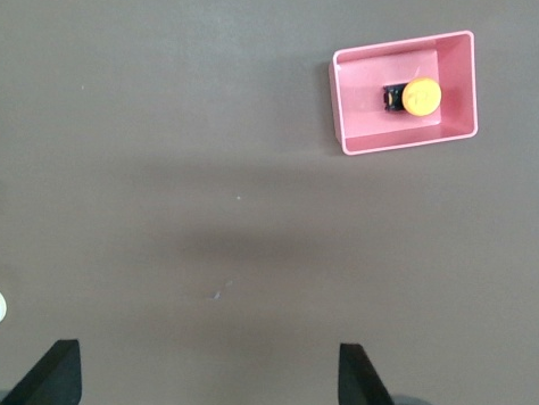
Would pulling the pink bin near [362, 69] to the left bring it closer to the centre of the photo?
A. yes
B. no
A.
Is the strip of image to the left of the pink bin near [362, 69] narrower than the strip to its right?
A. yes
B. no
B.
